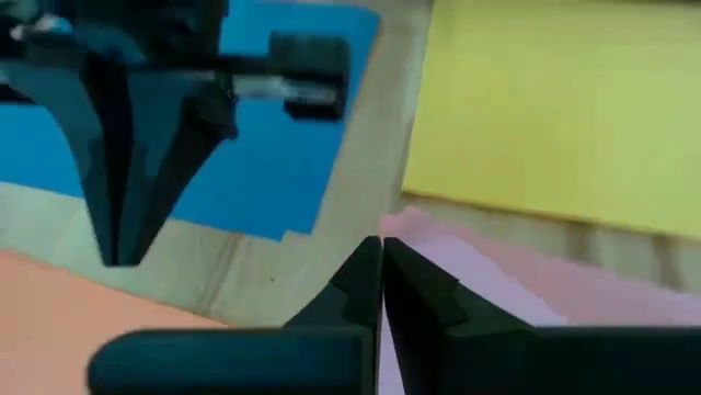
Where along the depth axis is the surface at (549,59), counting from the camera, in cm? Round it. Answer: 29 centimetres
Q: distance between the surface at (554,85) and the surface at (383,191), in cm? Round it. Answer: 17 centimetres
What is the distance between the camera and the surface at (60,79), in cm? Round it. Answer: 13 centimetres
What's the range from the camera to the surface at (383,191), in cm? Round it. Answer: 24 centimetres
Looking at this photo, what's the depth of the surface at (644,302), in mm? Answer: 200 millimetres
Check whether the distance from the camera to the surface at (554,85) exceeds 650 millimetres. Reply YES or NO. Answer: NO
